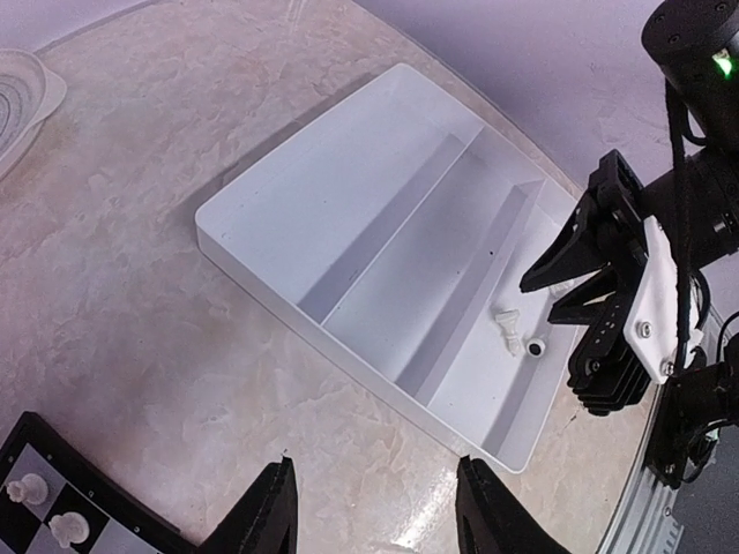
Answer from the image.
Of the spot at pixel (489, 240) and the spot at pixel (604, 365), the spot at pixel (489, 240) is lower.
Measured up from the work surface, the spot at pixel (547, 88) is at 1.4 inches.
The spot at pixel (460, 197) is 0.0 inches above the work surface.
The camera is 9.9 inches above the work surface.
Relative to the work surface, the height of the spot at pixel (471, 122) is 0.9 inches.
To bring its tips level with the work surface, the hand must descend 6.0 inches.
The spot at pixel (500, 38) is 1.9 inches above the work surface.
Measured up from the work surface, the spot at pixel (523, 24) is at 3.3 inches.
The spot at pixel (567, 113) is 1.0 inches above the work surface.
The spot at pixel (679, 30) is 9.4 inches above the work surface.
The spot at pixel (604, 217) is 5.7 inches above the work surface.
